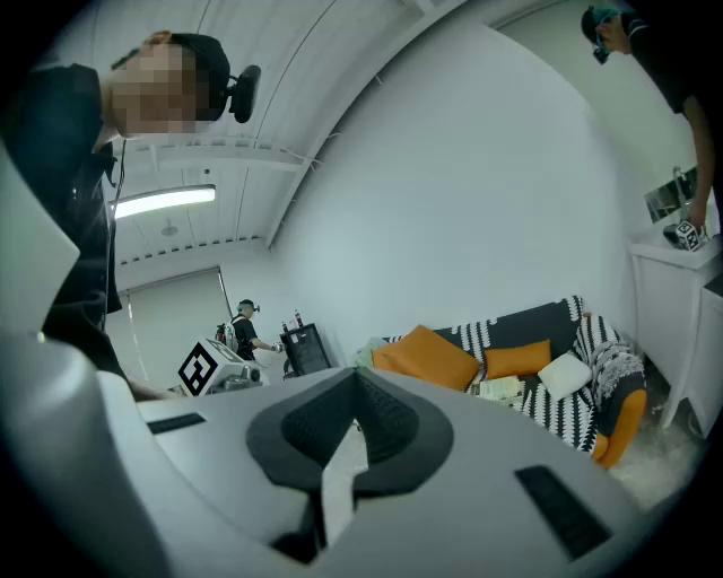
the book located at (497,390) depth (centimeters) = 62
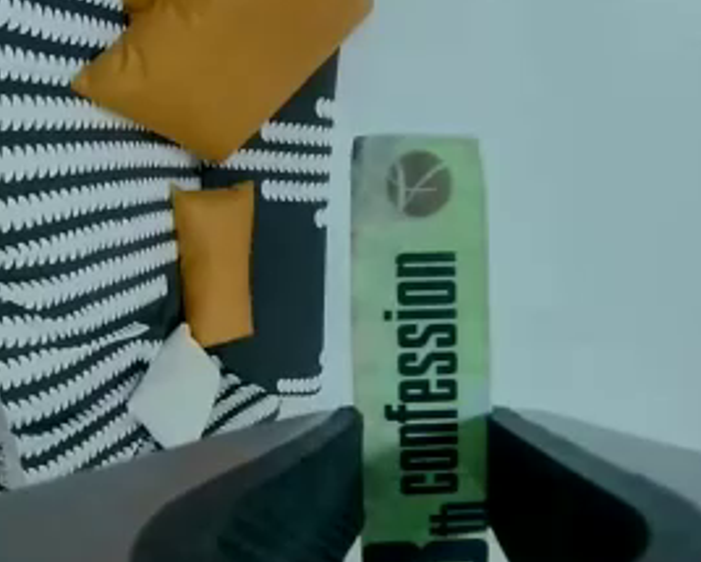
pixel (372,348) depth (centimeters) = 11
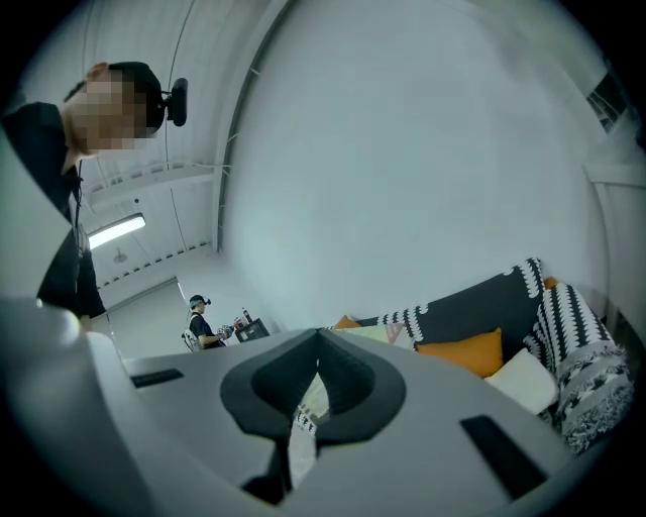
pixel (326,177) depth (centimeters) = 79
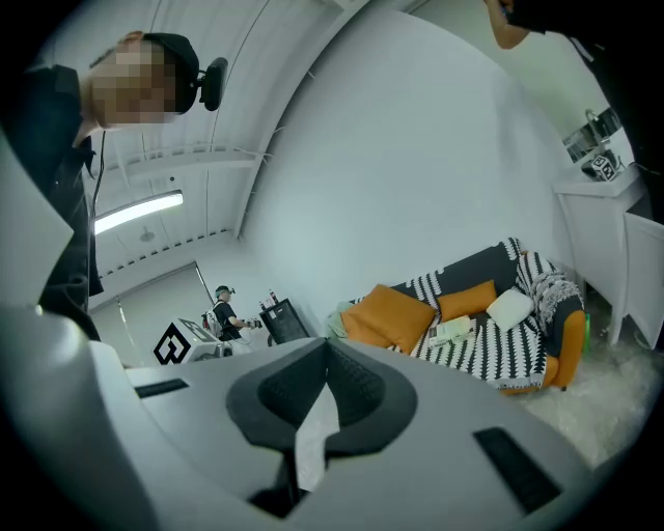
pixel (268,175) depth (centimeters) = 196
